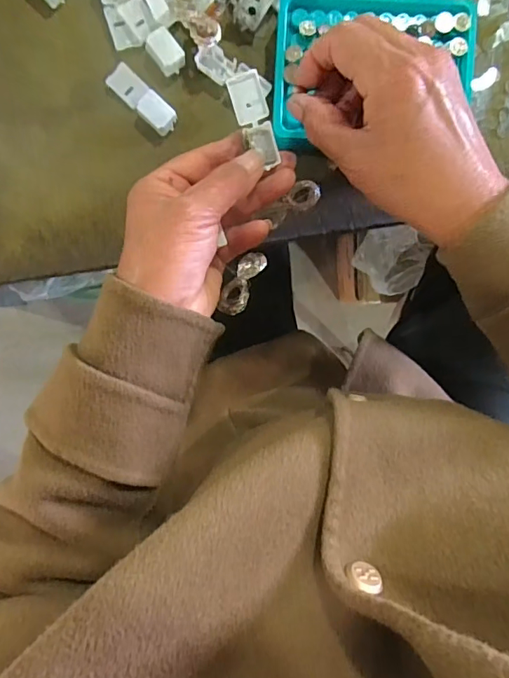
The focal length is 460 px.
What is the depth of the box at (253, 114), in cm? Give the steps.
Edge pixels: (240, 72), (269, 170)
Actual size ≈ 6.1 cm
Size in pixels = sqrt((269 - 240)^2 + (170 - 72)^2) = 102 px
Distance from the camera = focal length * actual size / size in pixels = 460 * 6.1 / 102 = 27.5 cm
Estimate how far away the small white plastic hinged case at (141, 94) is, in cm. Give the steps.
Edge pixels: (112, 72), (173, 129)
Actual size ≈ 5.9 cm
Size in pixels = sqrt((173 - 112)^2 + (129 - 72)^2) = 83 px
Distance from the camera = focal length * actual size / size in pixels = 460 * 5.9 / 83 = 32.7 cm
